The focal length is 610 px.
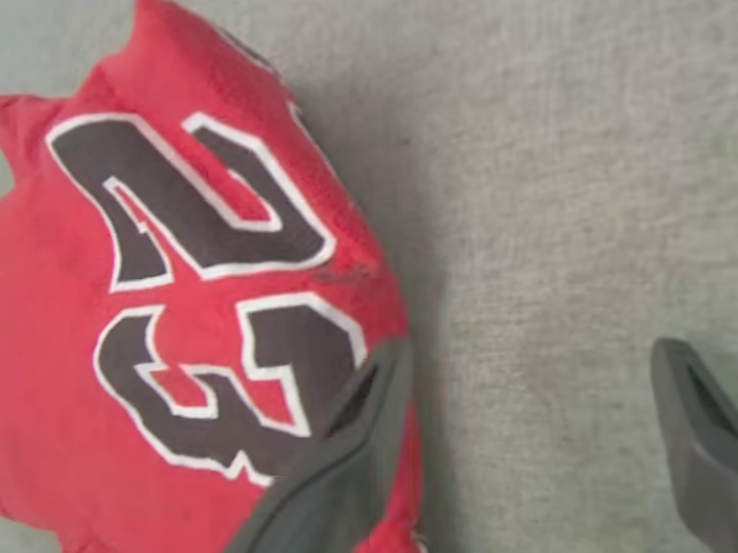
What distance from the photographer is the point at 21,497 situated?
23.8 centimetres

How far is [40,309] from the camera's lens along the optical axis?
204 mm

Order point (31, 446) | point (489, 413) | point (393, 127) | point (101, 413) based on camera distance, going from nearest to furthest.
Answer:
point (489, 413) < point (393, 127) < point (101, 413) < point (31, 446)

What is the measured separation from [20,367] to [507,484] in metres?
0.165

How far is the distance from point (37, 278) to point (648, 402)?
0.178 m

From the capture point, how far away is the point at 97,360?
0.587 feet

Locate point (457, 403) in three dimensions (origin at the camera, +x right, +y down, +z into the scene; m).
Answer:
(0.020, 0.029, 0.137)

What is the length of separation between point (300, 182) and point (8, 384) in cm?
14.9

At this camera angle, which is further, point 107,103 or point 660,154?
point 107,103

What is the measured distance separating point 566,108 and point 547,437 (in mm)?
67

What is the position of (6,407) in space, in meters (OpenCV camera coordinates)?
(-0.117, 0.044, 0.229)

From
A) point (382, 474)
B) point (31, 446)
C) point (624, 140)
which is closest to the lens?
point (382, 474)

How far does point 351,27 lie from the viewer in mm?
167

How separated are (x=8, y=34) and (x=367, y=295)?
1.276ft

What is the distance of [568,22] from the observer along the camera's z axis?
12.0cm

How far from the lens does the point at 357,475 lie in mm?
82

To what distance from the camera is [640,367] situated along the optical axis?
105 millimetres

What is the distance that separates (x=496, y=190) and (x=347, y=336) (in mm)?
44

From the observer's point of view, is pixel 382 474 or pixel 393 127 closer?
pixel 382 474

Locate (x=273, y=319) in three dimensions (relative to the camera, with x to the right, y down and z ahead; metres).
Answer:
(-0.019, 0.009, 0.134)

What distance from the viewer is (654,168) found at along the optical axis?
4.11 inches

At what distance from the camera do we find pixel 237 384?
0.143 metres

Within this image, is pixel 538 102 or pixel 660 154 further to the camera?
pixel 538 102
